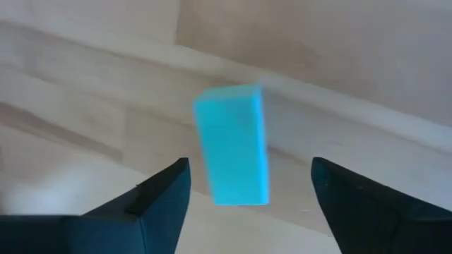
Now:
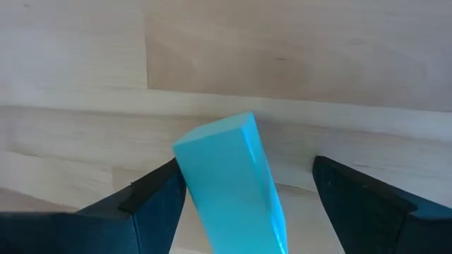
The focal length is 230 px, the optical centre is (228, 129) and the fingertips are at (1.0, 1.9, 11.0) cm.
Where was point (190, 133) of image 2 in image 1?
[207, 93]
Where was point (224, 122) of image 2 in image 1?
[238, 88]
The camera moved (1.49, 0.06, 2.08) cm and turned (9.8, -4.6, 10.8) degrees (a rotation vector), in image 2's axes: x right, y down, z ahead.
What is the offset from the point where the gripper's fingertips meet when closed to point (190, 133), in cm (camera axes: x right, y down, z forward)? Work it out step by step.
In image 1: (207, 93)
Lens distortion: small
With the camera's turn undone = (207, 93) rotated by (-9.8, 4.6, -10.8) degrees = (223, 135)
Parallax in x = 223 − 190 = 33 px
Pixels from centre = 223 − 228 = -5 px
Depth = (focal length × move right − pixels from centre × move ahead) ÷ parallax = (230 × 1.49 − (-5) × 2.08) ÷ 33 = (342.7 − (-10.4)) ÷ 33 = 353.1 ÷ 33 = 10.7 cm
Right of the camera = (x − centre x) × depth ÷ focal length = (190 − 228) × 10.7 ÷ 230 = -1.8 cm
Down from the camera = (y − centre y) × depth ÷ focal length = (133 − 129) × 10.7 ÷ 230 = 0.2 cm
From the fingertips = (right, down, depth) − fingertips = (-1.8, 0.2, 10.7) − (1.0, 1.9, 11.0) = (-2.8, -1.7, -0.3) cm
If I closed now, would that point be between the fingertips? maybe
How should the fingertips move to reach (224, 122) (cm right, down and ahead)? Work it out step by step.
In image 1: (238, 88)
Lens distortion: small
With the camera's turn undone = (238, 88) rotated by (-9.8, 4.6, -10.8) degrees = (252, 125)
Parallax in x = 252 − 224 = 28 px
Pixels from centre = 252 − 228 = 24 px
Depth = (focal length × move right − pixels from centre × move ahead) ÷ parallax = (230 × 1.49 − 24 × 2.08) ÷ 28 = (342.7 − 49.92) ÷ 28 = 292.78 ÷ 28 = 10.5 cm
Right of the camera = (x − centre x) × depth ÷ focal length = (224 − 228) × 10.5 ÷ 230 = -0.2 cm
Down from the camera = (y − centre y) × depth ÷ focal length = (122 − 129) × 10.5 ÷ 230 = -0.3 cm
From the fingertips = (right, down, depth) − fingertips = (-0.2, -0.3, 10.5) − (1.0, 1.9, 11.0) = (-1.2, -2.2, -0.5) cm
If I closed now, would that point be between the fingertips? no
